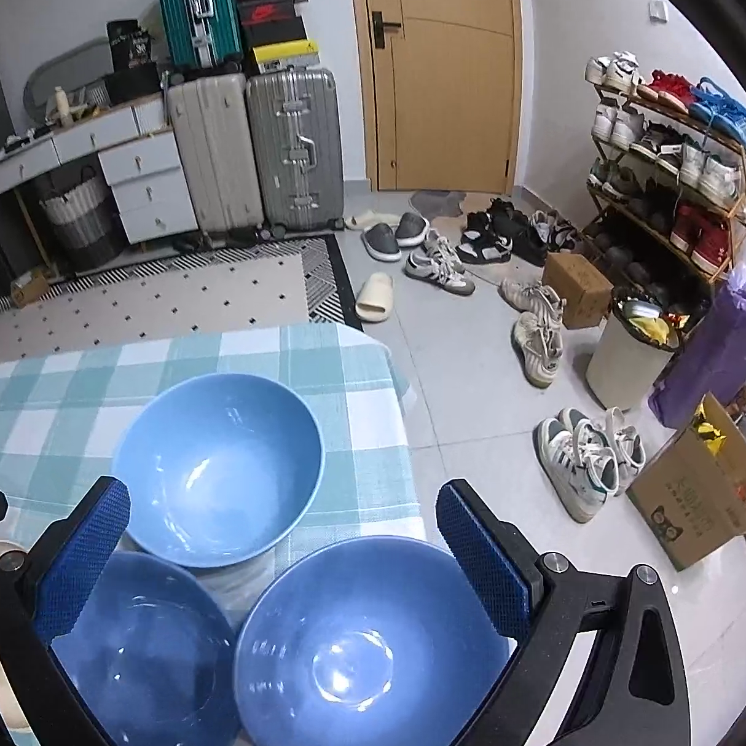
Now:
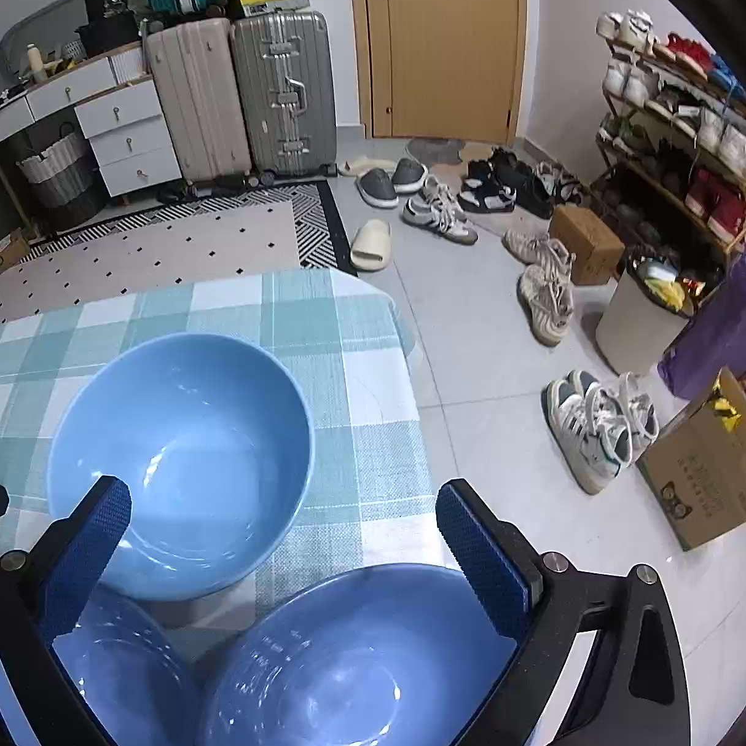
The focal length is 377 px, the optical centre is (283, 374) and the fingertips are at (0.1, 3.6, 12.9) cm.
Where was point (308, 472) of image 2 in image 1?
[317, 484]
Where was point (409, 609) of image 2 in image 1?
[400, 585]
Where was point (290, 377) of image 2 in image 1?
[308, 408]
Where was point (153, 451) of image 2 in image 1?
[190, 468]
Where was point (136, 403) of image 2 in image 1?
[181, 427]
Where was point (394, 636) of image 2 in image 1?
[386, 608]
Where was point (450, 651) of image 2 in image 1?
[440, 624]
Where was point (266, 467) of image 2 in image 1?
[284, 481]
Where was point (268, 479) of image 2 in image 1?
[285, 489]
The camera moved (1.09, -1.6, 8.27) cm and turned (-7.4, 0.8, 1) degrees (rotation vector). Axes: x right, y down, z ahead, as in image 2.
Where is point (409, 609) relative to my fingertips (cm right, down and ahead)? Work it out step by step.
In image 1: (400, 585)
Lens distortion: too large to triangulate
Depth ~ 17.8 cm
Right of the camera ~ 7.3 cm
Down from the camera ~ 13.6 cm
From the fingertips = (right, down, depth) - fingertips = (7.3, 13.6, 17.8) - (0.1, 3.6, 12.9) = (7.2, 10.0, 4.9) cm
Between the fingers? no
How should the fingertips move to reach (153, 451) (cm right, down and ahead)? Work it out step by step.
In image 1: (190, 468)
Lens distortion: too large to triangulate
Depth ~ 30.5 cm
Right of the camera ~ -11.2 cm
Down from the camera ~ 6.6 cm
From the fingertips = (right, down, depth) - fingertips = (-11.2, 6.6, 30.5) - (0.1, 3.6, 12.9) = (-11.3, 3.0, 17.6) cm
Between the fingers? no
